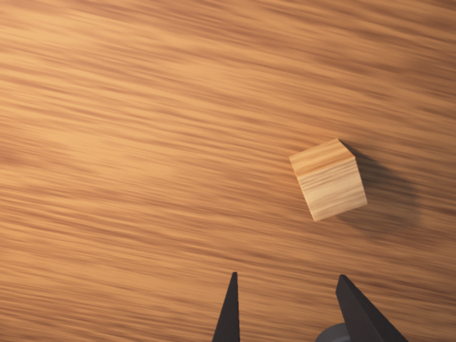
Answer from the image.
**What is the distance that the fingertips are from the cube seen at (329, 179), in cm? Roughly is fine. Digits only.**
10

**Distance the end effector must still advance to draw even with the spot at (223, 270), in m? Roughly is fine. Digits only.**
0.13

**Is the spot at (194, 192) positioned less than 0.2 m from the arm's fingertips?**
Yes.

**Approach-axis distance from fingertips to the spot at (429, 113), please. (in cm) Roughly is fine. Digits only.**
13

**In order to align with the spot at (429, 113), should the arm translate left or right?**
right

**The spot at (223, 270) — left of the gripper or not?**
Yes.

